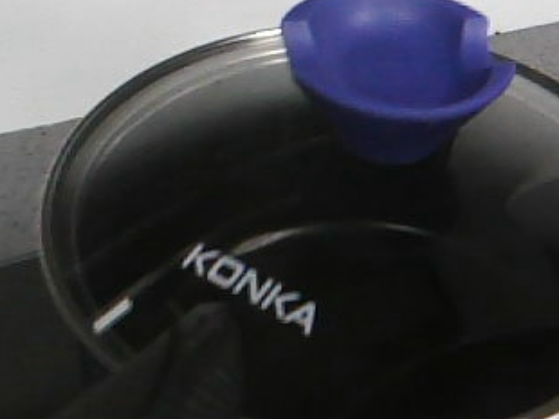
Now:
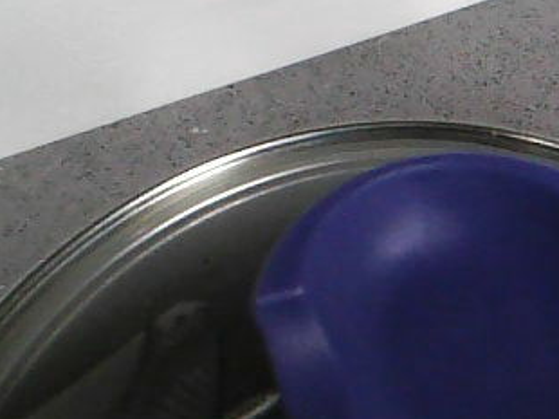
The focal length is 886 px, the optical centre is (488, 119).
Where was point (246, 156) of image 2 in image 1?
[274, 38]
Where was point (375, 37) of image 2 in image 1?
hidden
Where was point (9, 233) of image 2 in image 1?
hidden
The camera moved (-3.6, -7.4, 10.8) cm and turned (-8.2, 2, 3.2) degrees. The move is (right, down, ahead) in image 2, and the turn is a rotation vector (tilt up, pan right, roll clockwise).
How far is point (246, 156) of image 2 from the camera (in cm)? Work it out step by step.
Match in image 1: (274, 38)
Lens distortion: small
Without the rotation = (274, 38) rotated by (8.2, -2, -3.2) degrees = (228, -80)
Shift in y = -80 - 156 = -236 px
Pixels from centre = -80 - 119 = -199 px
Depth = (focal length · move down - pixels from centre · move ahead) / shift = (886 · (-7.4) - (-199) · 10.8) / (-236) = (-6556.4 - (-2149.2)) / (-236) = -4407.2 / (-236) = 18.7 cm
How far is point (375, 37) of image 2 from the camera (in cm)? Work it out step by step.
Match in image 1: hidden, so can't triangulate
Depth ≈ 44.8 cm
